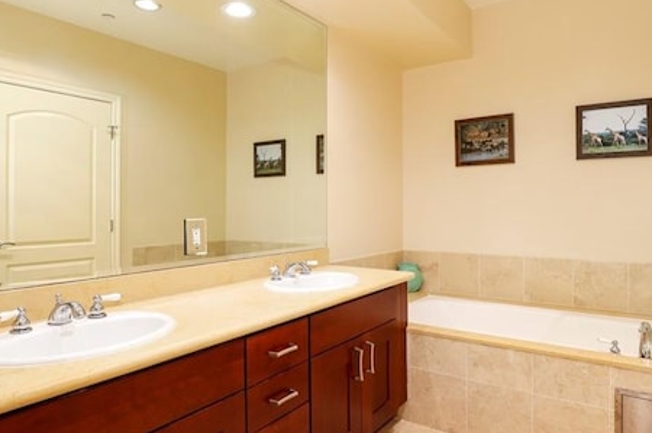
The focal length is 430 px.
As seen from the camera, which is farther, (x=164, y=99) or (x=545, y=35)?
(x=545, y=35)

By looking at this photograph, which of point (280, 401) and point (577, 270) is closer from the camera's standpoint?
point (280, 401)

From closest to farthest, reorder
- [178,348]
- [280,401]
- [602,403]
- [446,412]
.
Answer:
1. [178,348]
2. [280,401]
3. [602,403]
4. [446,412]

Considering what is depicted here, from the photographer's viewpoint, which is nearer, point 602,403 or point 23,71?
point 23,71

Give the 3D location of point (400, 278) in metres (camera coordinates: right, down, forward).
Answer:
(0.39, 0.32, 2.22)

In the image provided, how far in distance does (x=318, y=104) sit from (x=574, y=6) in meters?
1.74

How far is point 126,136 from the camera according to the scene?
6.01 feet

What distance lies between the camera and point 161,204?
190cm

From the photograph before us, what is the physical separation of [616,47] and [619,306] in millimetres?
1560

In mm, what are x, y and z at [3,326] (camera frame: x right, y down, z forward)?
(-964, 329, 1363)

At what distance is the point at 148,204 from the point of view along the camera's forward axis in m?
1.86

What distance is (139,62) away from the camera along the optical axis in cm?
188

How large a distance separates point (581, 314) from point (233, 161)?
7.22ft

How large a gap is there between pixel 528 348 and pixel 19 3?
2491 millimetres

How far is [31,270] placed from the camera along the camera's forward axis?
1483mm

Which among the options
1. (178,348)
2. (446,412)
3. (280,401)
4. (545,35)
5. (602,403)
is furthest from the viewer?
(545,35)

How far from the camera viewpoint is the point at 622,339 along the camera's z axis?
93.2 inches

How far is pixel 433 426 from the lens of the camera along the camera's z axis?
2345 millimetres

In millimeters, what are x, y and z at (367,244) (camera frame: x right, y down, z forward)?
(287, 186, 2956)

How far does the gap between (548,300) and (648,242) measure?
2.19 feet

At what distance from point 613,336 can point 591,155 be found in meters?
1.08

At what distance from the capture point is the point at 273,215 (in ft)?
7.96

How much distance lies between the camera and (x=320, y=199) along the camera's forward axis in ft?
8.50
